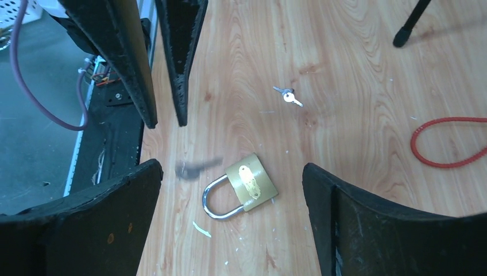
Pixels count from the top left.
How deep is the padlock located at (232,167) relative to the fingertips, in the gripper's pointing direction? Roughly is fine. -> 4in
